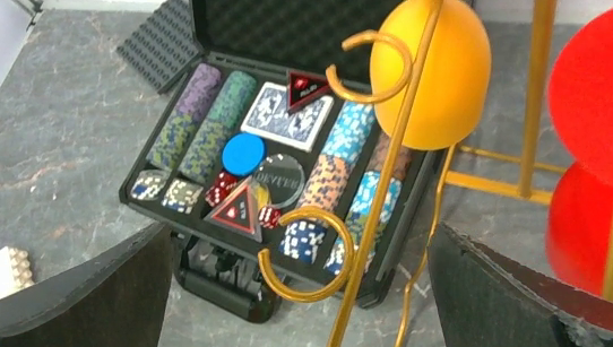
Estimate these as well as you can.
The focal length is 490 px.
what is the distance from camera to point (510, 175) minus the distance to point (500, 321)
=> 40.3 centimetres
Is point (277, 60) more in the foreground than point (542, 230)?
=> no
how about point (186, 248), is it farther than 100 centimetres from the camera
=> no
how far away is point (500, 321) from point (50, 243)
=> 67.9 centimetres
Quick check: how far is point (186, 248) from point (510, 175)?
=> 35.1 centimetres
